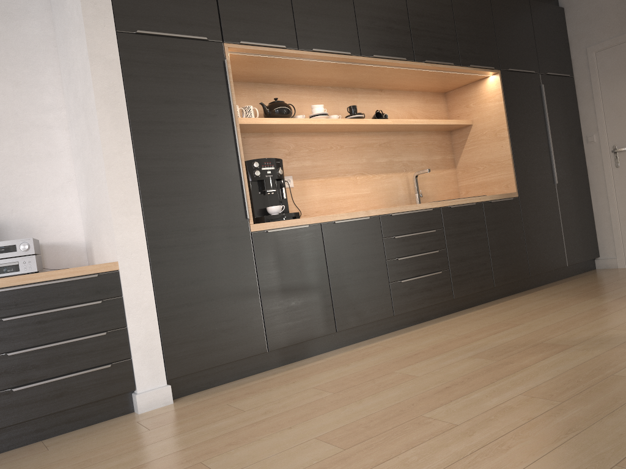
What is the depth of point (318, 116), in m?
3.958
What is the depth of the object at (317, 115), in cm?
396.8
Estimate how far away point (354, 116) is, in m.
4.183
